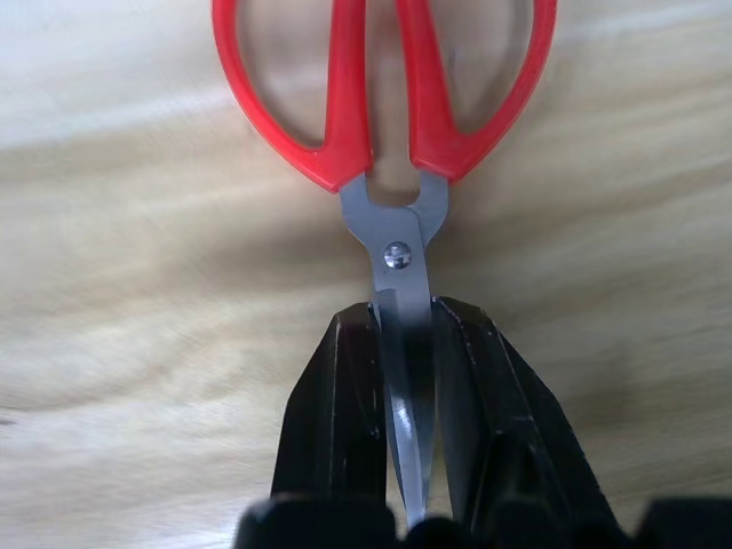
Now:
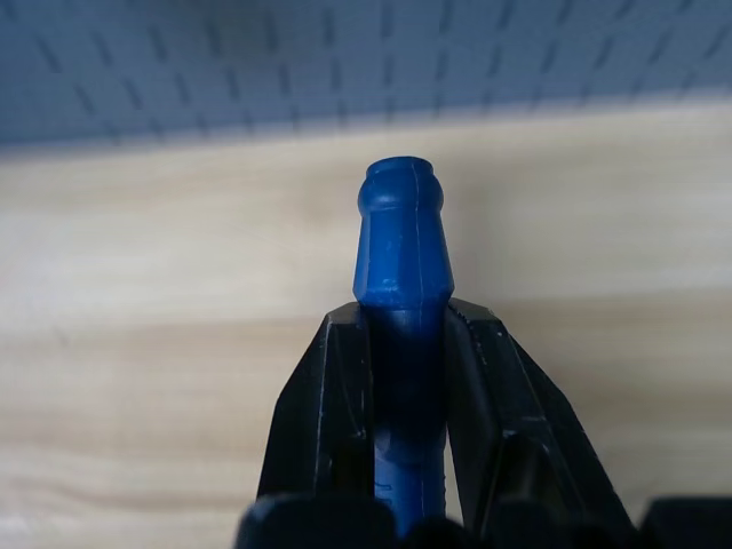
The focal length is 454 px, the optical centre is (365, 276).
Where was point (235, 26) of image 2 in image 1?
out of view
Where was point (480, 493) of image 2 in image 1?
on the gripper
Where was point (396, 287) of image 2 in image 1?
moved
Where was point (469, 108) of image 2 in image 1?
out of view
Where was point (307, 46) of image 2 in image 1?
out of view
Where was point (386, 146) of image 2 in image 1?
out of view
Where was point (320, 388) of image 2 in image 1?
on the gripper
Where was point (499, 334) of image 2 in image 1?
on the gripper
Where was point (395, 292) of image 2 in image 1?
moved
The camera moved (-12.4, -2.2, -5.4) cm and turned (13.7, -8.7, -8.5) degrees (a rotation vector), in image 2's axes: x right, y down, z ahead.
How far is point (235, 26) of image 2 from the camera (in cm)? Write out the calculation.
In image 1: out of view, so can't triangulate
Estimated depth ~ 19.3 cm
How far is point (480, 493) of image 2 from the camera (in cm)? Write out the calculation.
In image 1: it moves with the camera, so can't triangulate
Estimated depth ~ 6.7 cm
